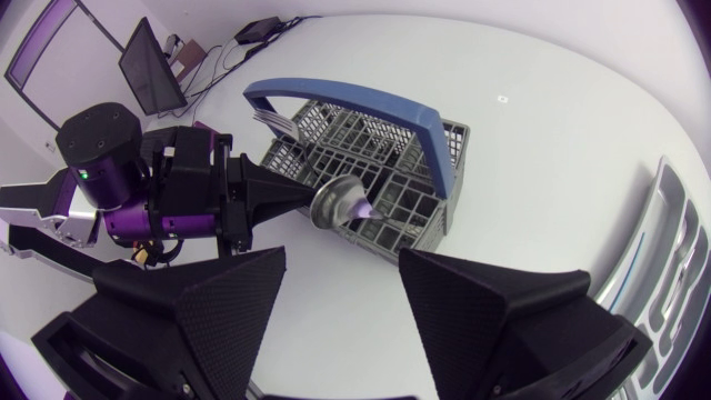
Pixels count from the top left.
Operator: So how much further back is the point at x=324, y=26 than the spoon @ x=339, y=202, then? Answer in mm. Digits only.
Robot: 561
Operator: Does the camera see the point at x=401, y=203 from a shorter distance than the point at x=220, y=39? Reply YES or NO.
Robot: YES
Operator: The point at x=513, y=126 — depth? Answer in mm. Digits only.
Robot: 327
Operator: the point at x=452, y=250 or the point at x=438, y=200 nearer to camera
Robot: point at x=438, y=200
Operator: Measure the straight-line distance from the point at x=220, y=39 to the spoon @ x=339, y=202. Answer in mm. Digits only.
Robot: 1809
